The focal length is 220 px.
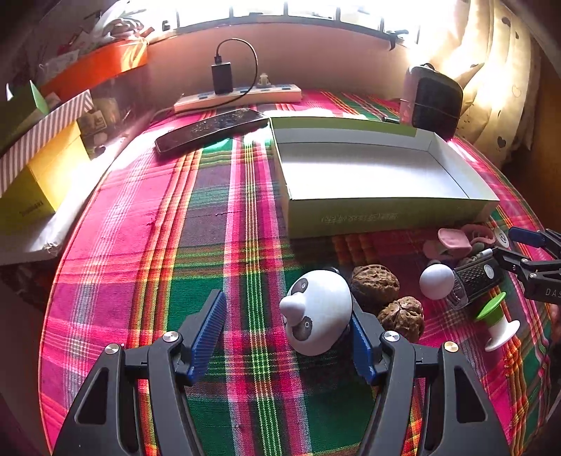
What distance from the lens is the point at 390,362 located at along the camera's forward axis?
0.061m

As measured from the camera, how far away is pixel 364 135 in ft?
0.769

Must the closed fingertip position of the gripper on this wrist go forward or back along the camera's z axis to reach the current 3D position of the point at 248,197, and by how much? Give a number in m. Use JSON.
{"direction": "forward", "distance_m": 0.049}

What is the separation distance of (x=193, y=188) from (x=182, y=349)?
6.21 inches

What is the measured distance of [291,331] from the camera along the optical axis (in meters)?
0.094

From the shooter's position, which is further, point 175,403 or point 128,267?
point 128,267

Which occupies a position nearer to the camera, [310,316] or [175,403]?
[175,403]

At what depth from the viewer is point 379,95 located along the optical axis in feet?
1.587

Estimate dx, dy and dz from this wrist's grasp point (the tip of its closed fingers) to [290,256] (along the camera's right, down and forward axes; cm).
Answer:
(0.7, -2.3, 1.2)

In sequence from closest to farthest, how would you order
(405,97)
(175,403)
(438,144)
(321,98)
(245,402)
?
(175,403), (245,402), (438,144), (405,97), (321,98)

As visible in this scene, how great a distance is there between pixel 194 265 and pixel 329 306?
95 mm

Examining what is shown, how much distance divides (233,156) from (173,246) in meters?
0.126

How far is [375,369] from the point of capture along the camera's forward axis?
6.2cm

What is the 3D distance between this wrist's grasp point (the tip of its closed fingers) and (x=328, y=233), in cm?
5.3

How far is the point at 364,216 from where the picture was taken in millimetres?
137

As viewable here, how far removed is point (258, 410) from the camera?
3.30 inches

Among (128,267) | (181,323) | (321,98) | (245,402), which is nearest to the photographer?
(245,402)

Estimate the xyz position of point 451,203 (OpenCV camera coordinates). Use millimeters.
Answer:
(141, -29, 137)

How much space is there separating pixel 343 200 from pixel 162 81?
1.936ft

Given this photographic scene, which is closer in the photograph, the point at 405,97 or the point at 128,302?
the point at 128,302

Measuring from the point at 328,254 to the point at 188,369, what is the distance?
0.110m

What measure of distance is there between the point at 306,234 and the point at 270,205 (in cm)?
4.5

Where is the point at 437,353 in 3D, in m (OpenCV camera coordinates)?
(0.065, 0.048, 0.063)

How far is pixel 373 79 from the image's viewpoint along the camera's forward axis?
453mm

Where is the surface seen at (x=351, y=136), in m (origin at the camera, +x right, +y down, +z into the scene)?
(0.087, -0.125, 0.234)

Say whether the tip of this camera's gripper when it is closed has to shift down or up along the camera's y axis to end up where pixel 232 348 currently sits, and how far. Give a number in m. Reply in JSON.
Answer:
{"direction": "down", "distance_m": 0.025}

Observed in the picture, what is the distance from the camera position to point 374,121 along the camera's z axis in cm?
21.9
